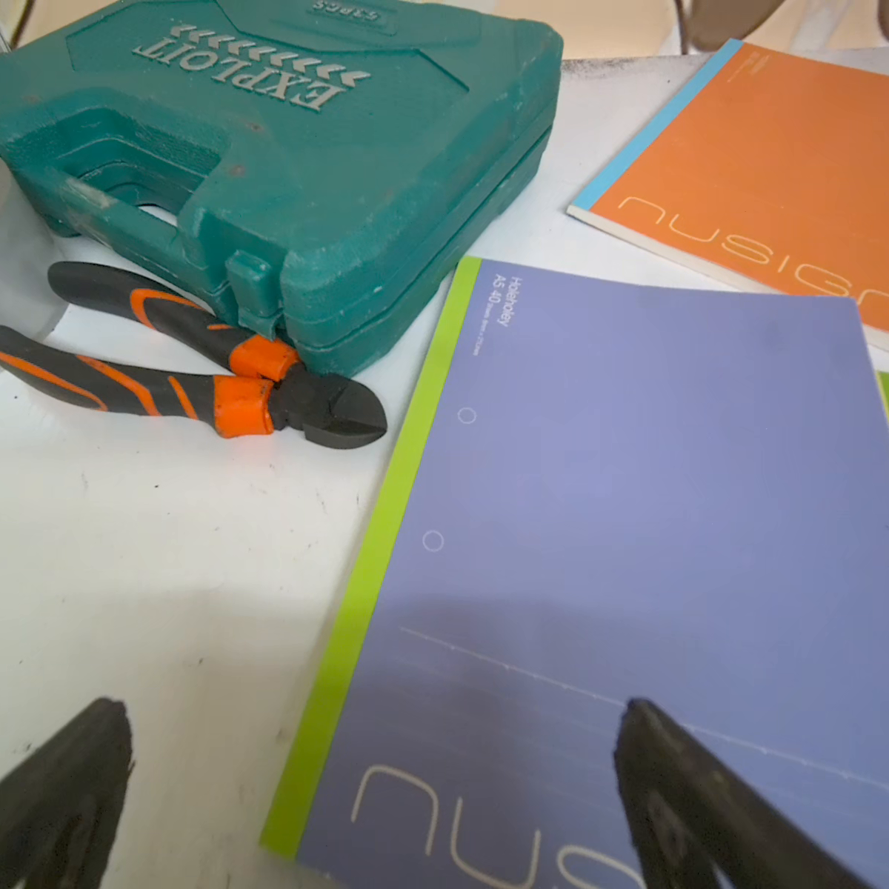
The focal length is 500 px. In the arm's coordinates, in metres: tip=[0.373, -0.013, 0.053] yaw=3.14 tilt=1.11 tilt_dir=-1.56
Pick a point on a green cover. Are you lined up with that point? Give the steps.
Green cover: pixel (288, 813)
Spot straight below the gripper: (378, 751)
Offset right in the image: about -0.022 m
Offset up in the image: about -0.012 m
Image right, in the arm's axes = (cos(yaw), sin(yaw)) = (cos(3.14), sin(3.14)) = (-1.000, 0.002)
Image up, in the arm's axes = (-sin(yaw), cos(yaw)) = (-0.002, -1.000)
Move = offset right * image right + offset up * image up = -0.022 * (-1.000, 0.002) + (-0.012) * (-0.002, -1.000) = (0.022, 0.012) m
New position = tip + move = (0.373, -0.013) + (0.022, 0.012) = (0.395, -0.001) m
Length of the move = sqrt(0.022^2 + 0.012^2) = 0.025 m
Lined up (within 0.02 m)? 0.025 >= 0.02, so no
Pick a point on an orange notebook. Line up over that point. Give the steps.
Orange notebook: pixel (807, 177)
Spot straight below the gripper: (378, 751)
Offset right in the image: about 0.215 m
Offset up in the image: about 0.227 m
Image right, in the arm's axes = (cos(yaw), sin(yaw)) = (cos(3.14), sin(3.14)) = (-1.000, 0.002)
Image up, in the arm's axes = (-sin(yaw), cos(yaw)) = (-0.002, -1.000)
Move = offset right * image right + offset up * image up = 0.215 * (-1.000, 0.002) + 0.227 * (-0.002, -1.000) = (-0.215, -0.227) m
New position = tip + move = (0.373, -0.013) + (-0.215, -0.227) = (0.158, -0.240) m
Length of the move = sqrt((-0.215)^2 + (-0.227)^2) = 0.313 m
Lined up before moving (within 0.02 m)? 0.313 >= 0.02, so no
